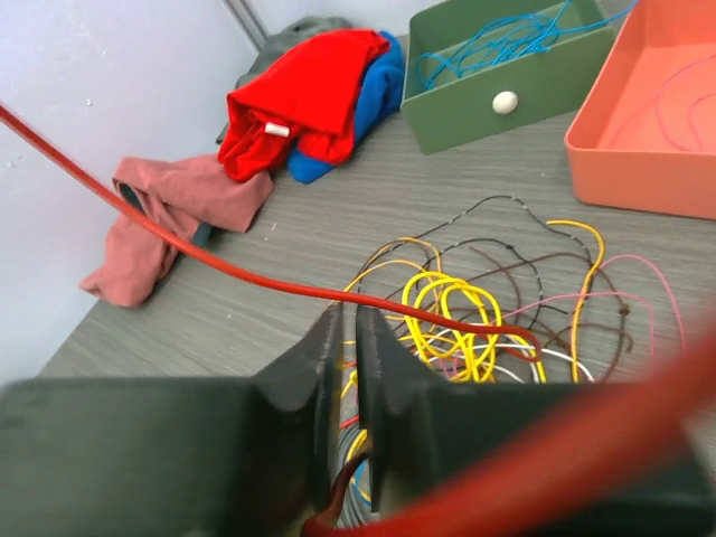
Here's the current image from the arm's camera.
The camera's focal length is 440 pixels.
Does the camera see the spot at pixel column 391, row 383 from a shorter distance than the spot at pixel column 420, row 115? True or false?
True

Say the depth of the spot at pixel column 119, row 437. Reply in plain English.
Relative to the camera, the spot at pixel column 119, row 437 sits at a depth of 0.032 metres.

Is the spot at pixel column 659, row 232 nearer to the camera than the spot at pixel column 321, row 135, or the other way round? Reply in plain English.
Between the spot at pixel column 321, row 135 and the spot at pixel column 659, row 232, the lens is nearest to the spot at pixel column 659, row 232.

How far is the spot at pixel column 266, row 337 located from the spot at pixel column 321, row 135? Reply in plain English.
The actual distance between the spot at pixel column 266, row 337 and the spot at pixel column 321, row 135 is close to 0.241 metres.

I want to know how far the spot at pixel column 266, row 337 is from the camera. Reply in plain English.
The distance between the lens and the spot at pixel column 266, row 337 is 0.414 metres.

